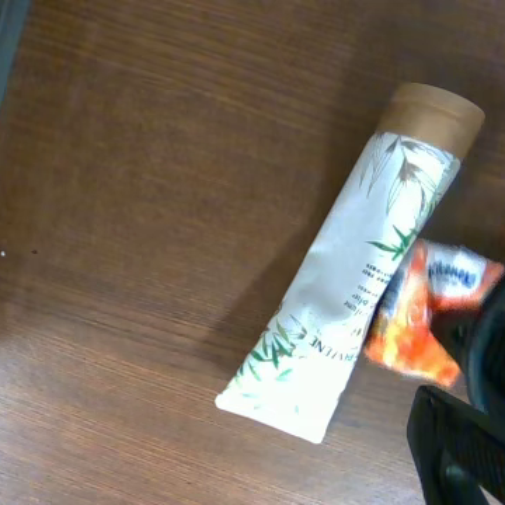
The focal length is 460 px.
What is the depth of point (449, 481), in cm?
8.2
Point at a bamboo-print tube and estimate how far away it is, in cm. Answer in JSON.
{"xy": [288, 385], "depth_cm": 26.3}
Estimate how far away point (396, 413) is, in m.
0.288
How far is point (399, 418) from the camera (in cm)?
28.8
